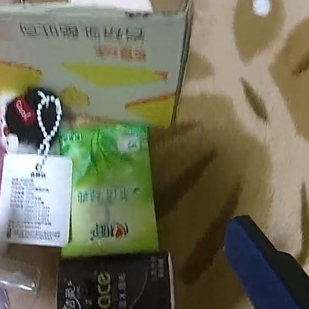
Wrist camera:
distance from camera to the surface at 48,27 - 12.8cm.
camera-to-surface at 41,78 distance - 17.3cm.
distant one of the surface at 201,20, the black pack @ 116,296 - The surface at 201,20.
